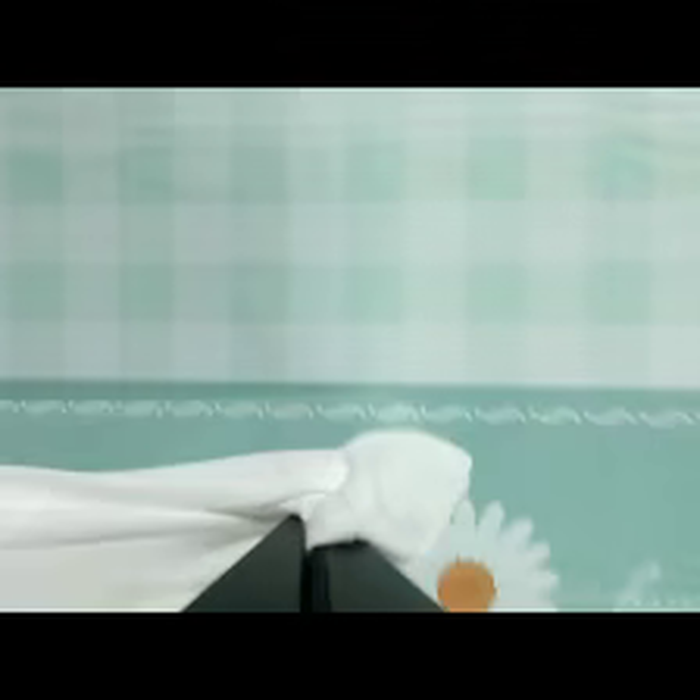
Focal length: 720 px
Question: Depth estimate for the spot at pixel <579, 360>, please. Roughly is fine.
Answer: 49 cm

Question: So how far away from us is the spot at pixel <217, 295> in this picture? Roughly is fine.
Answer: 51 cm

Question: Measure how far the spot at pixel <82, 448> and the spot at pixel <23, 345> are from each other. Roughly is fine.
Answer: 9 cm

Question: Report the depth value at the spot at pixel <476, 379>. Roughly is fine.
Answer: 50 cm

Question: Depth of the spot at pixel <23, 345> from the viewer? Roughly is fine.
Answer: 52 cm

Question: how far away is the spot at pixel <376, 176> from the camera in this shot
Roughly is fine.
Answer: 50 cm

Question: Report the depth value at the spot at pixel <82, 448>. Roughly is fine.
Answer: 51 cm

